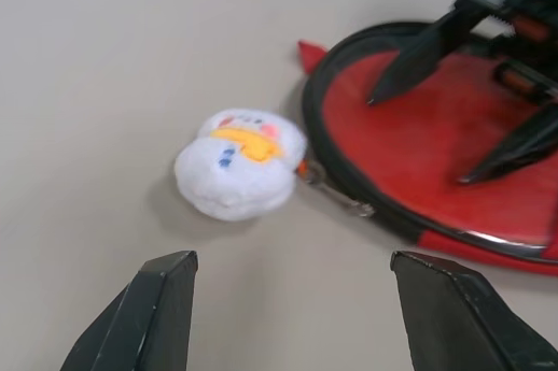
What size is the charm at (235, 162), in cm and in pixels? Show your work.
Actual size ≈ 5.4 cm
Opposite edges: (183, 148), (296, 180)
Size in pixels = sqrt((296 - 183)^2 + (180 - 148)^2) = 117 px
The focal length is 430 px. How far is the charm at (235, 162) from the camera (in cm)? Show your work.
Distance from the camera = focal length * actual size / size in pixels = 430 * 5.4 / 117 = 19.8 cm
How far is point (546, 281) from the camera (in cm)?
21.0
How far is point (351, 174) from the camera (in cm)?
21.0
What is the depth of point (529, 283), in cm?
20.8
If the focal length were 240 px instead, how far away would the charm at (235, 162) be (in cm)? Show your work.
Distance from the camera = focal length * actual size / size in pixels = 240 * 5.4 / 117 = 11.1 cm
